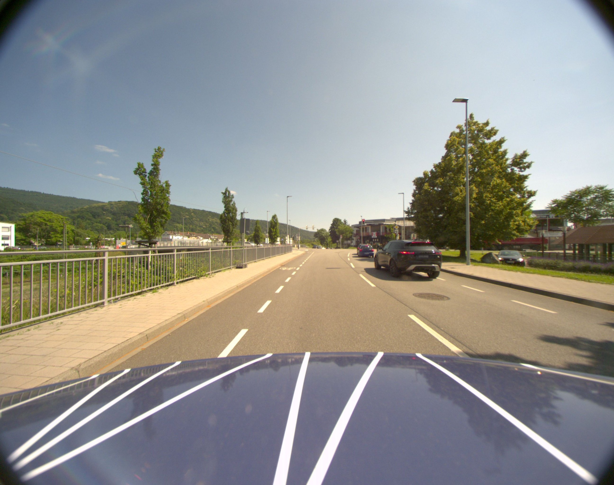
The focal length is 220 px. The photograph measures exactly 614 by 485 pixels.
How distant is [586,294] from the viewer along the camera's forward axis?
21.4 feet

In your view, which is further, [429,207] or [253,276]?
[429,207]

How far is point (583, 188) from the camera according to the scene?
27.9 meters

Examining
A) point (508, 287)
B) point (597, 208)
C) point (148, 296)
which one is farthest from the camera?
point (597, 208)

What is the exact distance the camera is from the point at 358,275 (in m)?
10.9

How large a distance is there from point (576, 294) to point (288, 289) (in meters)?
8.93

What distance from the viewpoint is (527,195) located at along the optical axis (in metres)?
18.6

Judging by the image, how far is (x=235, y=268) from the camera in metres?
14.4

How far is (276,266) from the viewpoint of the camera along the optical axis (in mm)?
14923

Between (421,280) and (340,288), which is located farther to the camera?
(421,280)

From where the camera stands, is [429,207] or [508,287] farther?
[429,207]

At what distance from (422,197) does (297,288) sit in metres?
15.7

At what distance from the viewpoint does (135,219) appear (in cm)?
792

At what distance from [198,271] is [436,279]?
9898 mm

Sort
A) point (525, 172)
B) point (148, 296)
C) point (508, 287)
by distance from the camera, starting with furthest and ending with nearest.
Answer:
point (525, 172) → point (508, 287) → point (148, 296)

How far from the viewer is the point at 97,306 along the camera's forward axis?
507cm

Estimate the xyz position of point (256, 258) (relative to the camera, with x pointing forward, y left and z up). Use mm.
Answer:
(17109, 4119, -1046)

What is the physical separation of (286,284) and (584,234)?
25.2m

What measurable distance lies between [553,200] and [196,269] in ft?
147

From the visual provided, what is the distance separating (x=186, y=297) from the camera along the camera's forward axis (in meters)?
6.35

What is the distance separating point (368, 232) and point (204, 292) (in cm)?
6108

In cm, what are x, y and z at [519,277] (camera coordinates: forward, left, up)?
(940, -921, -144)

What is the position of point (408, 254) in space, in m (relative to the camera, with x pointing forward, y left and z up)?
(8.51, -3.94, -0.38)
